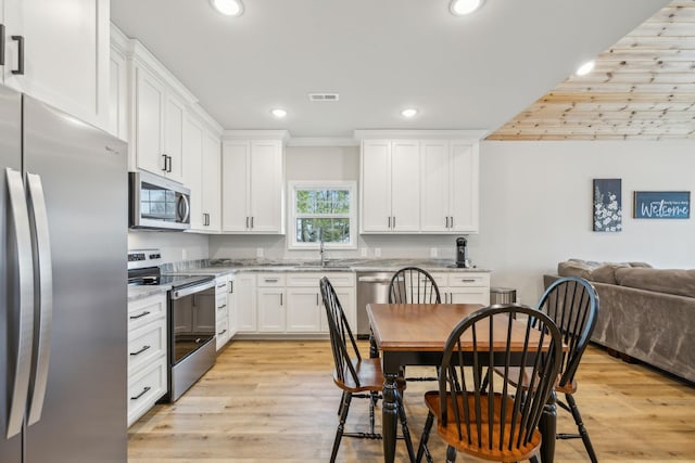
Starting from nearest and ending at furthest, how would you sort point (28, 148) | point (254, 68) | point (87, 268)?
point (28, 148), point (87, 268), point (254, 68)

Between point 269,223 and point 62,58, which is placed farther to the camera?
point 269,223

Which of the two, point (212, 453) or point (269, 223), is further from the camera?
point (269, 223)

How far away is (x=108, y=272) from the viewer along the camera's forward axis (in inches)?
51.7

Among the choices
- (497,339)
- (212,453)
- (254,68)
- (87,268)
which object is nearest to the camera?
(87,268)

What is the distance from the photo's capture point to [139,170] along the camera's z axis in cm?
245

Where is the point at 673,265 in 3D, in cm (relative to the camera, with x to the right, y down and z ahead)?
(454, 47, 479)

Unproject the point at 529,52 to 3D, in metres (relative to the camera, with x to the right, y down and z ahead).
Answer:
(1.29, -1.27, 2.44)

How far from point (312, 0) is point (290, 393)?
8.71 ft

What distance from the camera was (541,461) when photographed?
1.49 metres

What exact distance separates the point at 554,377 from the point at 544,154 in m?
4.36

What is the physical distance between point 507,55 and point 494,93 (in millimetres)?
697

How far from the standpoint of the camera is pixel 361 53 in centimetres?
245

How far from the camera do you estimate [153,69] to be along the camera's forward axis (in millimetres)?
2559

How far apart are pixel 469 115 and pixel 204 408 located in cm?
365

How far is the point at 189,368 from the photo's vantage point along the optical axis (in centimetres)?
268

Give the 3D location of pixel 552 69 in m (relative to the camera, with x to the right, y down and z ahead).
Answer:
(1.60, -1.27, 2.70)

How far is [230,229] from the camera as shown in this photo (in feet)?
13.8

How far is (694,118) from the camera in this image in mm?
4562

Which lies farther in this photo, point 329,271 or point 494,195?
point 494,195

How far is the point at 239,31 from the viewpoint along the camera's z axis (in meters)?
2.20

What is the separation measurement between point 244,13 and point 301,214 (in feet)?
9.35

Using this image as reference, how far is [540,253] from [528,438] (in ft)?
13.3
